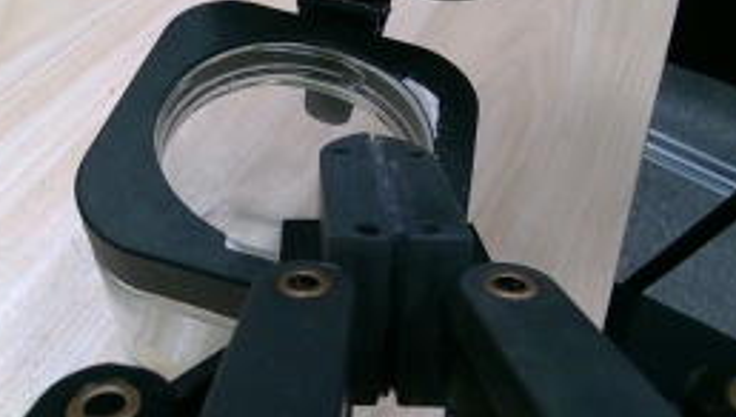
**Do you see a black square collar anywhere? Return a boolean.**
true

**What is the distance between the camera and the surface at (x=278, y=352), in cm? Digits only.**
6.3

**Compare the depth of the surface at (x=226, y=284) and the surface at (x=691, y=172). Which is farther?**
surface at (x=691, y=172)

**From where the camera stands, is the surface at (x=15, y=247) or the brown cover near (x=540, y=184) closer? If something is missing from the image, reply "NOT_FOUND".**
NOT_FOUND

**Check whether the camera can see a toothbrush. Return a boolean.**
false

